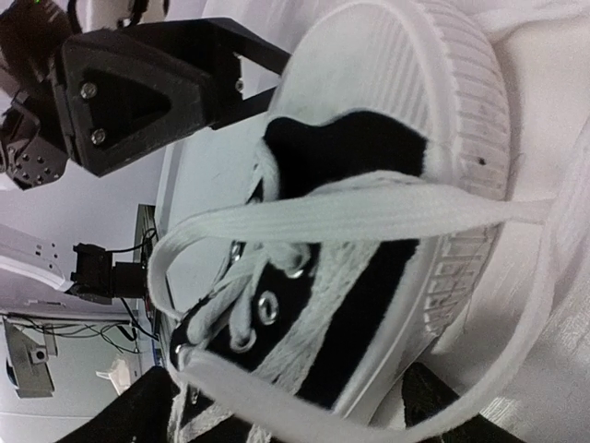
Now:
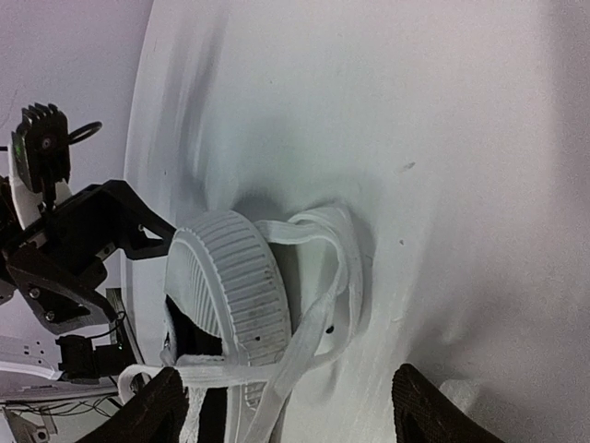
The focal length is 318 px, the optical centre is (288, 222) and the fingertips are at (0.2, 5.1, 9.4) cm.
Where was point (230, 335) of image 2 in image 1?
[447, 135]
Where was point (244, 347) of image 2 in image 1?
[465, 169]
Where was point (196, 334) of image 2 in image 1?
[354, 150]
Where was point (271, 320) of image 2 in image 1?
[498, 140]
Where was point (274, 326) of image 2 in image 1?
[499, 153]
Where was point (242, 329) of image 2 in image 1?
[470, 130]
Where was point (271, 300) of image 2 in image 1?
[499, 107]
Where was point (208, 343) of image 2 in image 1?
[394, 154]
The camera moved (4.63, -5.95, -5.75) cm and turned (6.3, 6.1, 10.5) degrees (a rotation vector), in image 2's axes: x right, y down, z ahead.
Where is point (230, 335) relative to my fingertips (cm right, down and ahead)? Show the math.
Match in image 1: (447, 135)
Lens distortion: significant, but it mostly cancels in the depth
Without the rotation = (447, 135) rotated by (-6.3, -6.1, -10.5) degrees = (389, 152)
Parallax in y = 152 − 335 = -183 px
Pixels from centre = 152 − 222 = -70 px
Depth = (focal length × move down − pixels from centre × move ahead) ÷ parallax = (318 × (-5.95) − (-70) × (-5.75)) ÷ (-183) = (-1892.1 − 402.5) ÷ (-183) = -2294.6 ÷ (-183) = 12.5 cm
Right of the camera ≈ -2.4 cm
Down from the camera ≈ 4.7 cm
Offset = (right, down, depth) − fingertips = (-2.4, 4.7, 12.5) − (0.2, 5.1, 9.4) = (-2.6, -0.4, 3.1) cm
Between the fingers? no
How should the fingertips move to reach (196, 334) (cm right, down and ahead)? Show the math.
Match in image 1: (354, 150)
Lens distortion: small
Without the rotation = (354, 150) rotated by (-6.3, -6.1, -10.5) degrees = (308, 179)
Parallax in y = 179 − 334 = -155 px
Pixels from centre = 179 − 222 = -43 px
Depth = (focal length × move down − pixels from centre × move ahead) ÷ parallax = (318 × (-5.95) − (-43) × (-5.75)) ÷ (-155) = (-1892.1 − 247.25) ÷ (-155) = -2139.35 ÷ (-155) = 13.8 cm
Right of the camera ≈ -4.3 cm
Down from the camera ≈ 5.2 cm
Offset = (right, down, depth) − fingertips = (-4.3, 5.2, 13.8) − (0.2, 5.1, 9.4) = (-4.5, 0.1, 4.4) cm
Between the fingers? no
